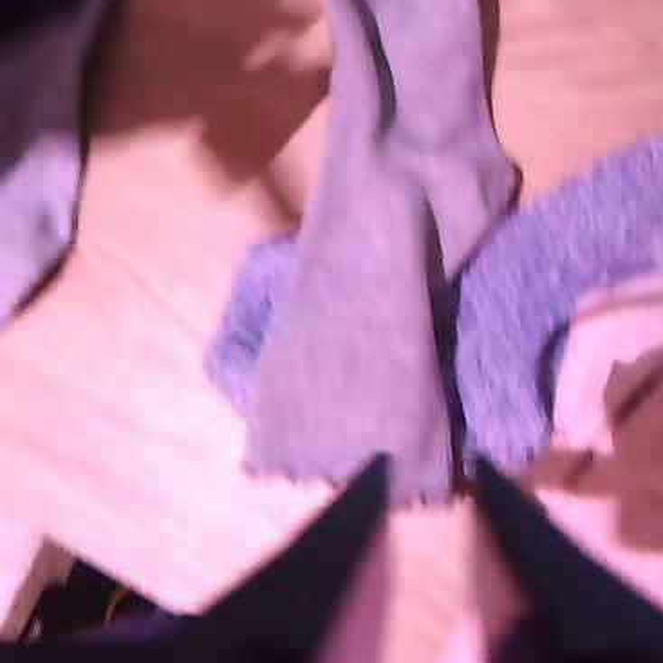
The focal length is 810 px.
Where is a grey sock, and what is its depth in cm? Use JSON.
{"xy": [414, 170], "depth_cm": 30.9}
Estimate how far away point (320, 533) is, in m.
0.10
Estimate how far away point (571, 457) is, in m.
0.26
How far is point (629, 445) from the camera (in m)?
0.25
